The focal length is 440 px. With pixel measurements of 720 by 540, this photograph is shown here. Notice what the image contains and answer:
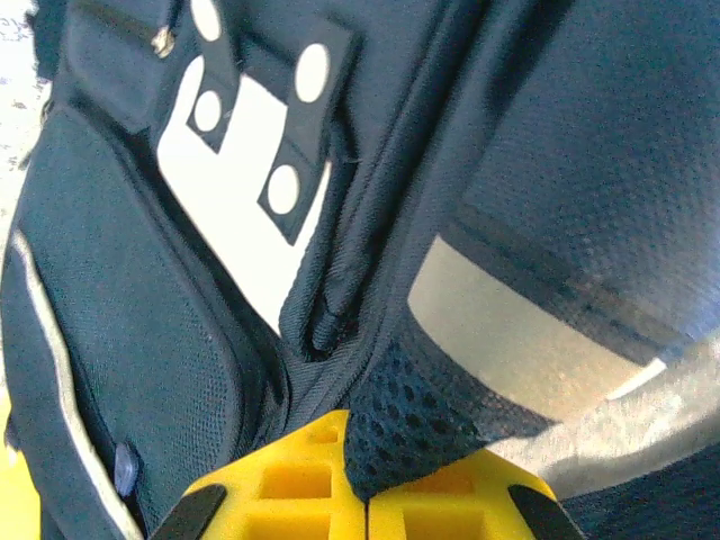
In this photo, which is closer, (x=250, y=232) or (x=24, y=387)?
(x=250, y=232)

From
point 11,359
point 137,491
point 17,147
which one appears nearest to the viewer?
point 137,491

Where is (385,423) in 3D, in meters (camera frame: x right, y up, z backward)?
(0.003, -0.020, -0.056)

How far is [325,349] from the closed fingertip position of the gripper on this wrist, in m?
0.033

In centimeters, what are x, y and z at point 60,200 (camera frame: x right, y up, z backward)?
(-15.6, 3.6, -22.6)

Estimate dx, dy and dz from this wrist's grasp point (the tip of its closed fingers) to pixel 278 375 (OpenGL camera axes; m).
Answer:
(-0.028, 0.002, -0.047)

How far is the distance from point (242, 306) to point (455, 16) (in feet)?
0.344

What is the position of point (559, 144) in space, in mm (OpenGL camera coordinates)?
(22, 14, -48)

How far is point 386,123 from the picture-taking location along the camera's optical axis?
99 millimetres

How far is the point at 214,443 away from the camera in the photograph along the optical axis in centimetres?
14.2

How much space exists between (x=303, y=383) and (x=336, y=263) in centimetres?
4.2

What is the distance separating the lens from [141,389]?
175 millimetres

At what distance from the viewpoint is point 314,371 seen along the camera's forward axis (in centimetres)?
12.7

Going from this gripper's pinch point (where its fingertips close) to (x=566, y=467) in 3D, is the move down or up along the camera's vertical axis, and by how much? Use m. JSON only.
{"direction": "down", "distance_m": 0.036}

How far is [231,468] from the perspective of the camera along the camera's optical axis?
0.069 metres

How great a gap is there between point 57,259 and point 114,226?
0.209ft

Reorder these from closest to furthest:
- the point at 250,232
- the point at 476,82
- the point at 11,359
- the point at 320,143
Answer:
the point at 476,82 → the point at 320,143 → the point at 250,232 → the point at 11,359

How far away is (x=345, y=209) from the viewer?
0.362 ft

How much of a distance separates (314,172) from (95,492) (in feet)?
0.577

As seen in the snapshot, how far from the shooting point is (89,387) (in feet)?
0.679

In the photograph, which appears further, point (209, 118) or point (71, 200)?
point (71, 200)

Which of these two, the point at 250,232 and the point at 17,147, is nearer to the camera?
the point at 250,232

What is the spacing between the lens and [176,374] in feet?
0.512

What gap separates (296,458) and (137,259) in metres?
0.134

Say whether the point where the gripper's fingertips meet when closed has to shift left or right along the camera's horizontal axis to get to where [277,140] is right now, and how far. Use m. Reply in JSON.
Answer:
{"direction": "left", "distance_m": 0.026}

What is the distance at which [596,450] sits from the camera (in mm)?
151
